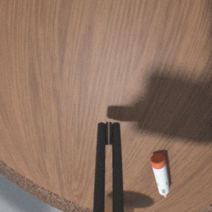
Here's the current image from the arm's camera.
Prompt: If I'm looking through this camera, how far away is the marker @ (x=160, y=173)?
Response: 5.6 in

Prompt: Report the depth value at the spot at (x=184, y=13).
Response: 3.0 in

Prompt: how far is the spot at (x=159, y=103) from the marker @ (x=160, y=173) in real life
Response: 3.3 in

